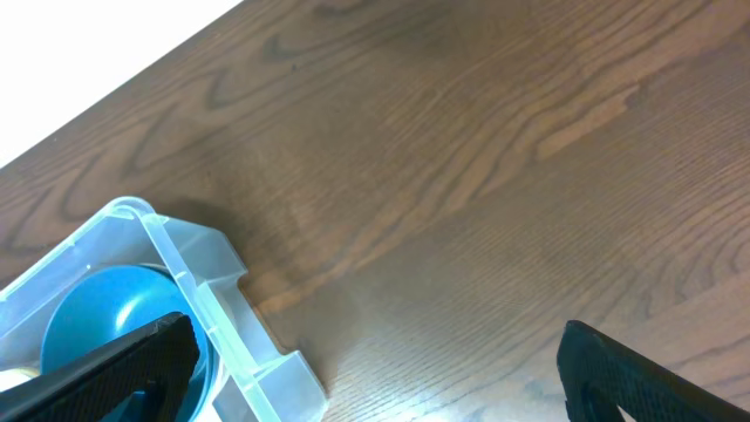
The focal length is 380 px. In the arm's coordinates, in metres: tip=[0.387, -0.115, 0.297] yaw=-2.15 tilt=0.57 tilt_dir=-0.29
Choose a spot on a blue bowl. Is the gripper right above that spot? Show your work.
Blue bowl: pixel (125, 294)
Where the gripper would land: (424, 278)
Gap right in the picture ≈ -0.304 m
Gap up in the picture ≈ -0.021 m
Picture right, in the arm's axes = (cos(yaw), sin(yaw)) = (cos(-2.15), sin(-2.15)) = (-0.547, -0.837)
Picture up, in the arm's axes = (-sin(yaw), cos(yaw)) = (0.837, -0.547)
Move = gap right × picture right + gap up × picture up = -0.304 × (-0.547, -0.837) + (-0.021) × (0.837, -0.547) = (0.149, 0.266) m
New position = tip + move = (0.387, -0.115) + (0.149, 0.266) = (0.536, 0.151) m
Distance to move = √(0.149² + 0.266²) = 0.305 m
Lined up (within 0.02 m)? 0.305 ≥ 0.02, so no
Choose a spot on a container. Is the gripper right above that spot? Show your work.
Container: pixel (272, 390)
Where the gripper would land: (424, 278)
Gap right in the picture ≈ -0.123 m
Gap up in the picture ≈ -0.091 m
Picture right, in the arm's axes = (cos(yaw), sin(yaw)) = (cos(-2.15), sin(-2.15)) = (-0.547, -0.837)
Picture up, in the arm's axes = (-sin(yaw), cos(yaw)) = (0.837, -0.547)
Move = gap right × picture right + gap up × picture up = -0.123 × (-0.547, -0.837) + (-0.091) × (0.837, -0.547) = (-0.009, 0.153) m
New position = tip + move = (0.387, -0.115) + (-0.009, 0.153) = (0.378, 0.038) m
Distance to move = √((-0.009)² + 0.153²) = 0.153 m
Lined up (within 0.02 m)? 0.153 ≥ 0.02, so no
